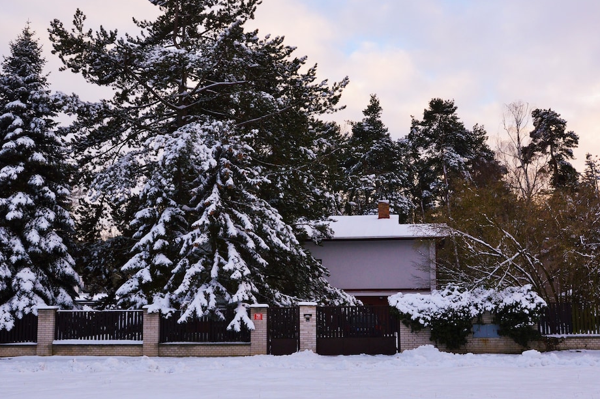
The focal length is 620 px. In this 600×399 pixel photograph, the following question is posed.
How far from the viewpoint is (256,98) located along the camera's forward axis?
2753 centimetres

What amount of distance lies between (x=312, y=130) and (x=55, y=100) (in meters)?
11.6

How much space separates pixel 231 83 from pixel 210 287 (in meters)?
9.24

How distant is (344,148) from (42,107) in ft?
44.7

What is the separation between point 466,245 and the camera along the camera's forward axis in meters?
26.6

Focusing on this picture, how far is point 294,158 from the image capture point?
29.3m

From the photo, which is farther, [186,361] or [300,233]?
[300,233]

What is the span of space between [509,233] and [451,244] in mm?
7137

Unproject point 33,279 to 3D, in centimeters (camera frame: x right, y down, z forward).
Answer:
(-1076, 322, 2520)

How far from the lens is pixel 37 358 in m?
22.0

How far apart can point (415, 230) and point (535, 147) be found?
17112mm

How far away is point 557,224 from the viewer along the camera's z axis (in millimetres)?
23610

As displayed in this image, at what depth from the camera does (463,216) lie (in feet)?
92.8

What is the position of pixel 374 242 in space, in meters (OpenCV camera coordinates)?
(4.50, 2.60, 38.00)

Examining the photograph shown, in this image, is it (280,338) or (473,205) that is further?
(473,205)

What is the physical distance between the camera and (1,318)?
23530 mm

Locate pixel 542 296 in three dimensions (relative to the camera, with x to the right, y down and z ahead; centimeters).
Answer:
(912, 365, 2350)

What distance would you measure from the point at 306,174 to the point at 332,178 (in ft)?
7.03

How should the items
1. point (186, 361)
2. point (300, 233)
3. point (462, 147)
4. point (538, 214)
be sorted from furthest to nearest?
point (462, 147), point (300, 233), point (538, 214), point (186, 361)

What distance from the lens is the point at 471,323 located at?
21438mm

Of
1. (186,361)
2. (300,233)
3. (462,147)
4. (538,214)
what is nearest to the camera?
(186,361)

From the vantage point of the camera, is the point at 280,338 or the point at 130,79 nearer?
the point at 280,338

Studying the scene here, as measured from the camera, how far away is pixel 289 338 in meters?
22.2
